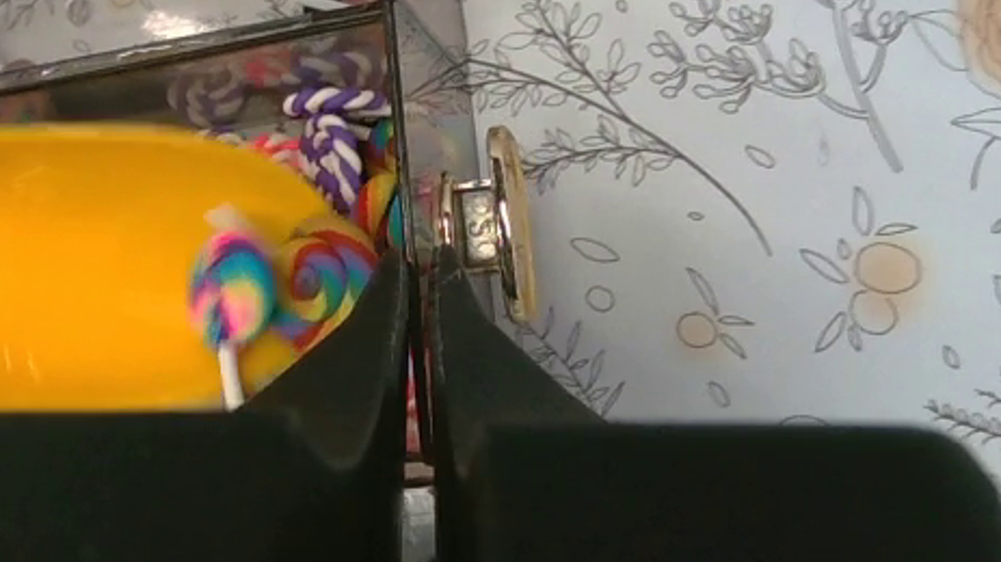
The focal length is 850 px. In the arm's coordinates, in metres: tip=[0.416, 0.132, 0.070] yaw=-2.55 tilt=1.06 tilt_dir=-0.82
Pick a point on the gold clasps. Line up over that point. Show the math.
Gold clasps: at (494, 247)
Going straight down, the gripper lands at: (488, 276)
Error right in the picture ≈ 0.011 m
Error up in the picture ≈ 0.004 m
Picture right, in the arm's axes = (cos(yaw), sin(yaw)) = (cos(-2.55), sin(-2.55)) = (-0.830, -0.558)
Picture up, in the arm's axes = (-sin(yaw), cos(yaw)) = (0.558, -0.830)
Move = error right · picture right + error up · picture up = 0.011 · (-0.830, -0.558) + 0.004 · (0.558, -0.830) = (-0.007, -0.009) m
Target = tip + move = (0.416, 0.132) + (-0.007, -0.009) = (0.409, 0.123) m
Distance to move = √((-0.007)² + (-0.009)²) = 0.011 m
Already lined up (within 0.02 m)? 0.011 < 0.02, so yes
